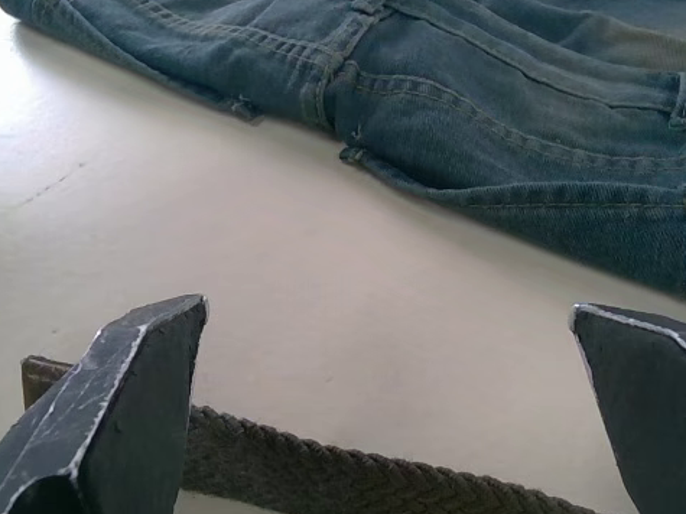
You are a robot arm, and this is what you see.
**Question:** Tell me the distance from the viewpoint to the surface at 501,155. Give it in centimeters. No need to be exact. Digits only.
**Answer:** 23

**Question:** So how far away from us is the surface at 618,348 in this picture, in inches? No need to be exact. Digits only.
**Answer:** 3

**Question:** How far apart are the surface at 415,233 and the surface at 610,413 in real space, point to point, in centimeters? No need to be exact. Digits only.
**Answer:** 12

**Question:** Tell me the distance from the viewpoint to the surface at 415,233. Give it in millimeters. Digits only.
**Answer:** 205

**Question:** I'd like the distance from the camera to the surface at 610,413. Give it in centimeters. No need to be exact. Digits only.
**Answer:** 9

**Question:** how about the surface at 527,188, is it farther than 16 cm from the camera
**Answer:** Yep

